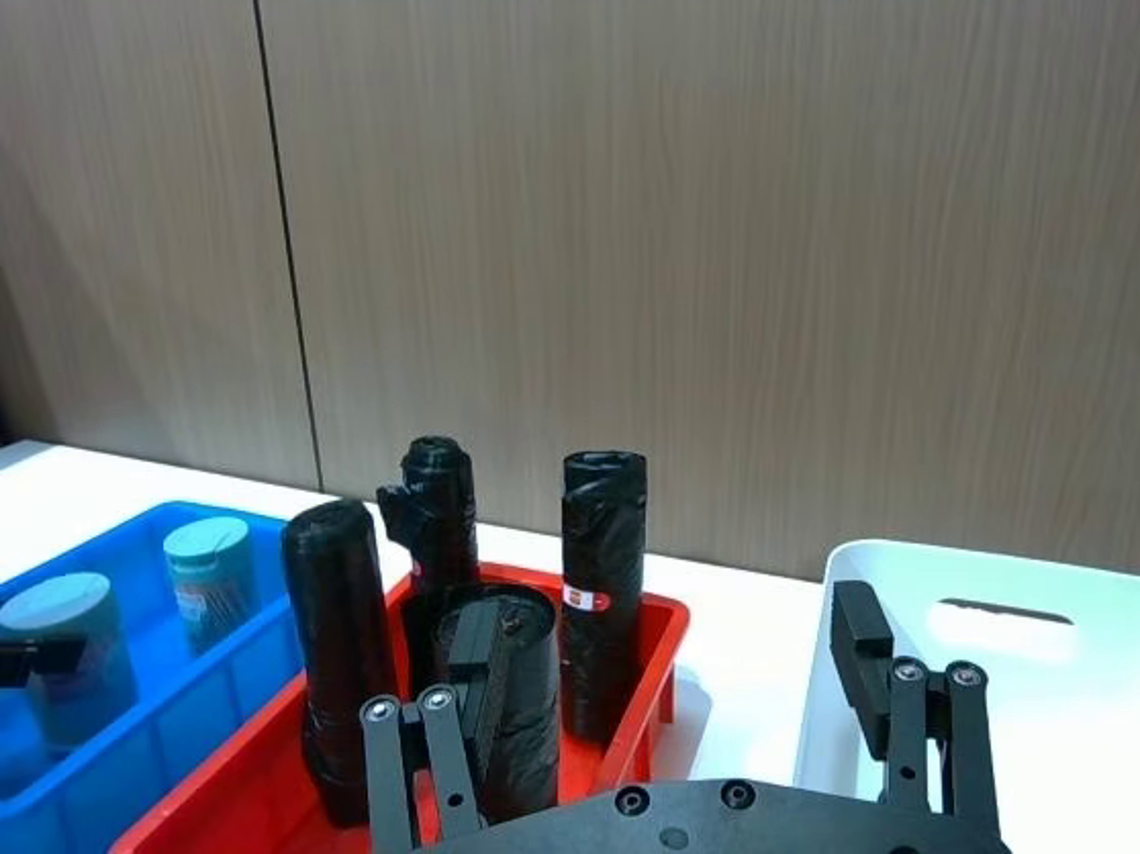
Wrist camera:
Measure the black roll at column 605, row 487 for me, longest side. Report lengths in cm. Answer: About 16.2 centimetres, I think.
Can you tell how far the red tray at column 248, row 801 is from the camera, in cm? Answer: 36.1 centimetres from the camera.
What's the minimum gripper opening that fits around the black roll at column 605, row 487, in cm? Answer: It's about 4.0 centimetres across.
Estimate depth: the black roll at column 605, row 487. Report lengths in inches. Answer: 16.4 inches from the camera.
